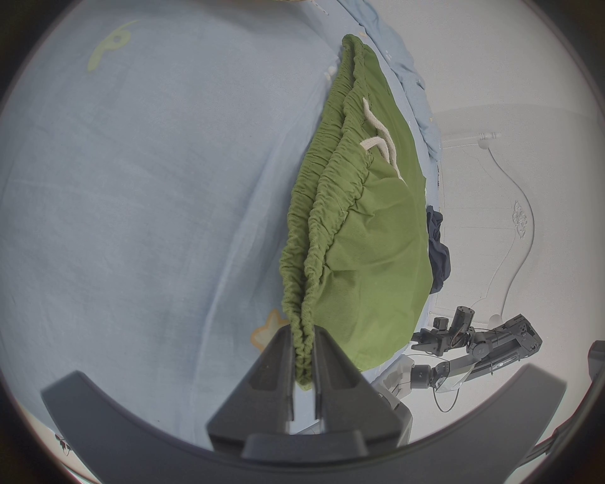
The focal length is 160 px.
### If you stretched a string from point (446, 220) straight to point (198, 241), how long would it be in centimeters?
124.4

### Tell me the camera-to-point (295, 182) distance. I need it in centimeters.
10.7

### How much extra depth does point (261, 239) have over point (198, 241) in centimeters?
2.3

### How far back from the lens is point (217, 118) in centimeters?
7.0

